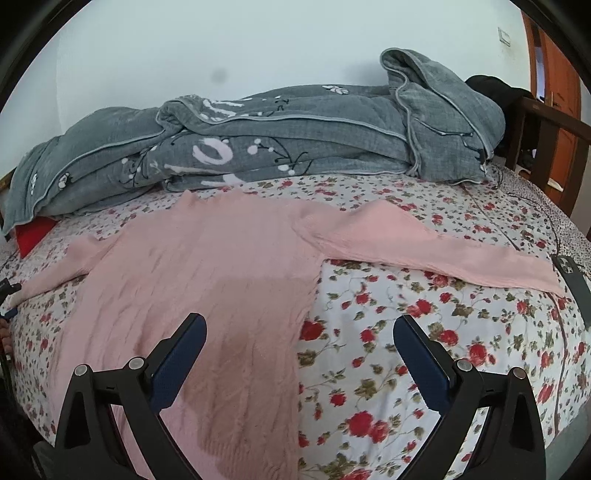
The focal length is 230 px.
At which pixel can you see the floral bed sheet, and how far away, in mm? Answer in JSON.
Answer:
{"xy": [369, 317], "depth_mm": 186}

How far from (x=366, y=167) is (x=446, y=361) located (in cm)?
48.1

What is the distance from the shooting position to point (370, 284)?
217 millimetres

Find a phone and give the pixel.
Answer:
(574, 281)

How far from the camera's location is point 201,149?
439 mm

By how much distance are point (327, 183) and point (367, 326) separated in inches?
13.41

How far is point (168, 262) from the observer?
0.270 m

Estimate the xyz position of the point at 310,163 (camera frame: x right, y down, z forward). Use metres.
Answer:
(0.022, -0.193, 0.472)

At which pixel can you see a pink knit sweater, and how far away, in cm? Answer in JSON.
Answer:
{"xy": [207, 266], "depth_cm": 25.6}

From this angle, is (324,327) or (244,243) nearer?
(324,327)

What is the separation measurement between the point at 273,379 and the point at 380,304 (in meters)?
0.113

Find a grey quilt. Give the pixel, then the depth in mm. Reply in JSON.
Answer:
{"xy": [276, 136], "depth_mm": 444}

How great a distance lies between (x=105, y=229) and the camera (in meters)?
0.389

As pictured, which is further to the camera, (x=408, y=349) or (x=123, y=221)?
(x=123, y=221)

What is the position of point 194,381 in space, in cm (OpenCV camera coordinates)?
(-8.4, 10.4, 14.7)

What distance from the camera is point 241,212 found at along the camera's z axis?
37.2 cm

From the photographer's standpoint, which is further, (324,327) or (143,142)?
(143,142)

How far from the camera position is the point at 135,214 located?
17.21 inches

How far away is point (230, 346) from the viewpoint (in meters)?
0.173

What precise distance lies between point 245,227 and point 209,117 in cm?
37.5

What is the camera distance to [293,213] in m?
0.356
